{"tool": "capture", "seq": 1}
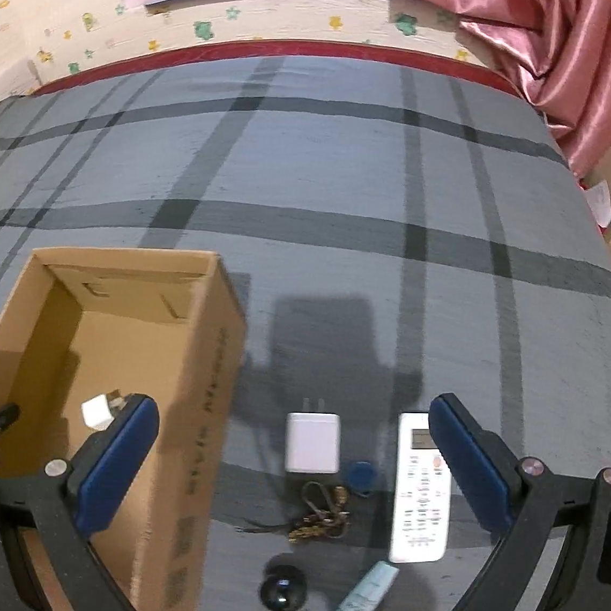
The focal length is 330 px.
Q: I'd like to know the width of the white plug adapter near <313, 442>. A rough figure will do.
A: 0.04 m
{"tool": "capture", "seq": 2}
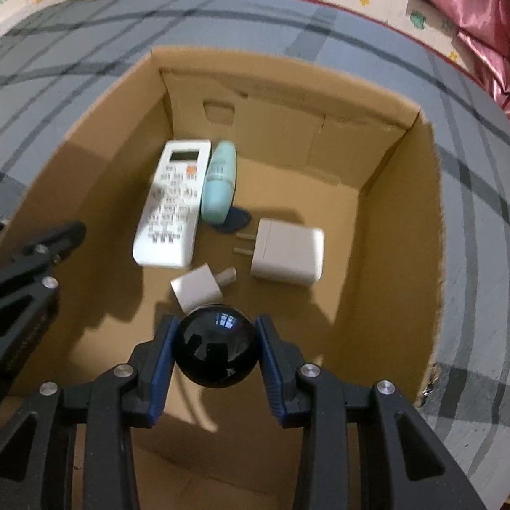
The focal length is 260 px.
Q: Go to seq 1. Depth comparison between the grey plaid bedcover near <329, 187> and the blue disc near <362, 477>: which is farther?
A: the grey plaid bedcover
